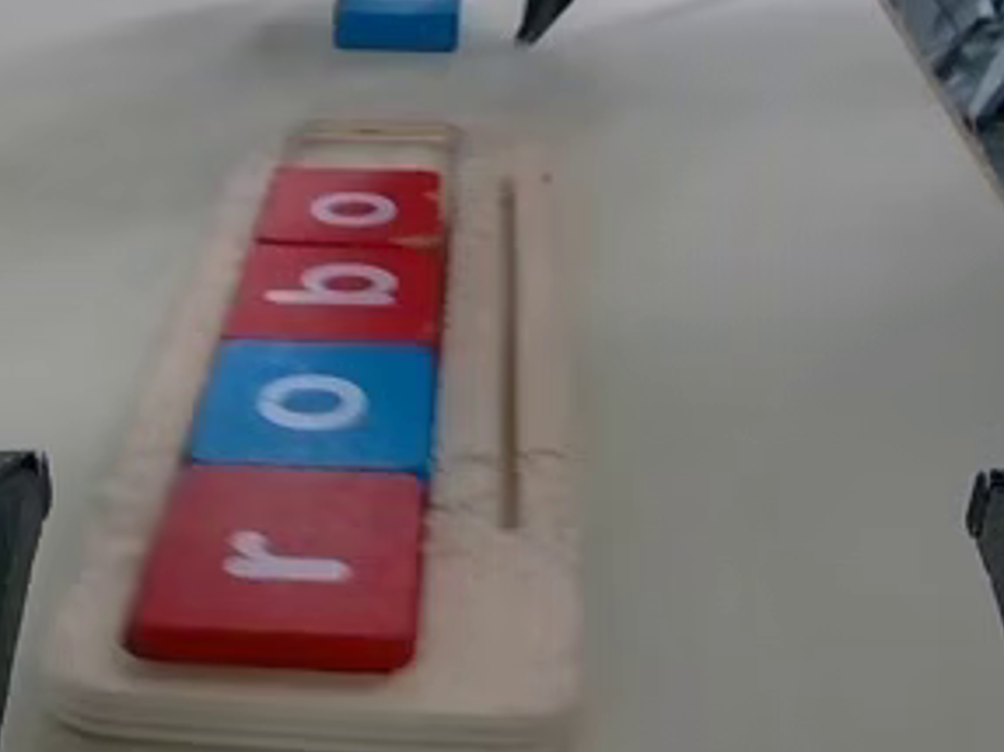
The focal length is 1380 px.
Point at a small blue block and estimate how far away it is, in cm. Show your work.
Pixel: (288, 400)
Opposite edges: (199, 399), (433, 410)
Size in the image = √((433 − 199)² + (410 − 399)²) = 234 px
Physical size ≈ 3.3 cm
Depth = focal length × physical size ÷ size in the image = 1380 × 3.3 ÷ 234 = 19.5 cm
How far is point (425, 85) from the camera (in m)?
0.34
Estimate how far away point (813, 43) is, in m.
0.36
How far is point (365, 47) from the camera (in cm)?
35.7
